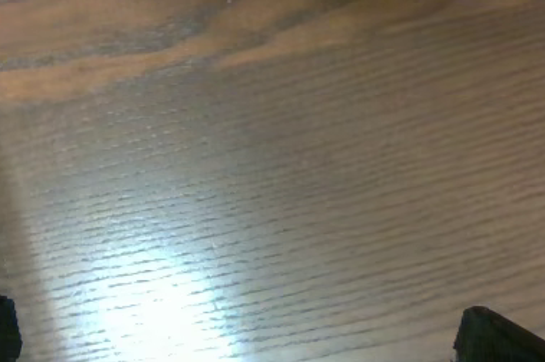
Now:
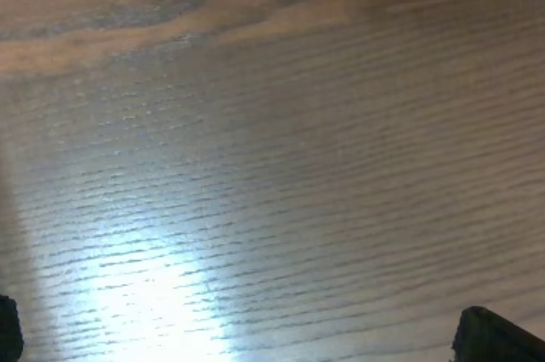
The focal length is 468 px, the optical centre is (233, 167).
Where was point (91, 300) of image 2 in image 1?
[100, 321]
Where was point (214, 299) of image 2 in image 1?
[222, 318]
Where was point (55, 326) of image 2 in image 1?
[65, 348]
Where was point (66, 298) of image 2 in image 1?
[76, 319]
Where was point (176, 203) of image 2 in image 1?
[182, 223]
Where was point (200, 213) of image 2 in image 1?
[206, 233]
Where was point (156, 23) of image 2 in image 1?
[159, 49]
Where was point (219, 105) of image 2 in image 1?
[222, 127]
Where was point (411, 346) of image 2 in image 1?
out of view
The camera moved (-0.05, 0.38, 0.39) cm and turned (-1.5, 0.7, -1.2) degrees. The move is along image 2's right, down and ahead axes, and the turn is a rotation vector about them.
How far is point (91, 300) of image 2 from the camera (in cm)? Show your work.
Match in image 1: (100, 321)
Lens distortion: small
Corrected for the turn = (100, 321) rotated by (1.5, -0.7, 1.2) degrees = (92, 305)
Shift in y = 305 − 300 = 5 px, too small to triangulate
Estimated depth ≈ 23.1 cm
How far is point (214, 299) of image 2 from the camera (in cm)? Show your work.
Match in image 1: (222, 318)
Lens distortion: small
Corrected for the turn = (222, 318) rotated by (1.5, -0.7, 1.2) degrees = (213, 304)
Shift in y = 304 − 299 = 5 px, too small to triangulate
Estimated depth ≈ 23.0 cm
